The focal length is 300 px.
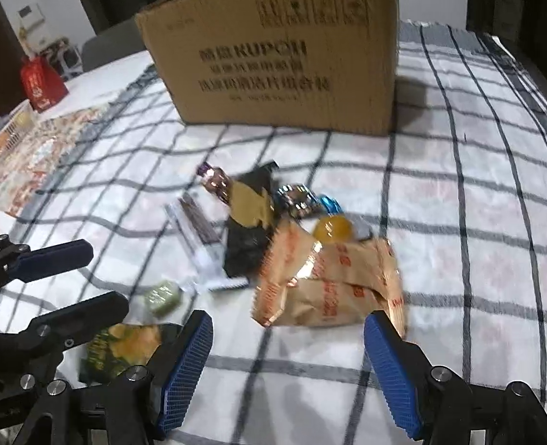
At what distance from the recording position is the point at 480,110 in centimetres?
24.9

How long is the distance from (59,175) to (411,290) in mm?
477

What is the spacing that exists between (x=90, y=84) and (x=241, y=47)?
0.74 metres

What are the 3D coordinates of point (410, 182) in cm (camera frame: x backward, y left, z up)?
(-21.2, -10.7, 3.2)

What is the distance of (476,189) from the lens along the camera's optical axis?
19.4 centimetres

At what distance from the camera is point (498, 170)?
19.9 centimetres

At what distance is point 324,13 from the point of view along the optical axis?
0.17 m

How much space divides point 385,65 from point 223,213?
172mm

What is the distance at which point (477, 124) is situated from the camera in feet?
0.78

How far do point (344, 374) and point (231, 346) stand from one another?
0.228 feet

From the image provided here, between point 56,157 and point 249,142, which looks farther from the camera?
point 56,157

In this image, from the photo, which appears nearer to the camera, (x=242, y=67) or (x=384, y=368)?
(x=384, y=368)

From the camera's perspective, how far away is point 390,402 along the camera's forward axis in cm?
7.9

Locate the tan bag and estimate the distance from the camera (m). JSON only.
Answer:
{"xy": [327, 284], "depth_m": 0.141}

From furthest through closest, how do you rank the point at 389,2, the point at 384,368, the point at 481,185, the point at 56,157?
the point at 56,157 > the point at 481,185 > the point at 389,2 > the point at 384,368

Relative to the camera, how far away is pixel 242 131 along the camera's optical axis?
0.30 m

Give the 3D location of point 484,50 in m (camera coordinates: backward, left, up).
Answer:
(-0.348, -0.359, 0.306)

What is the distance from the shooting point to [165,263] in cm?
21.8
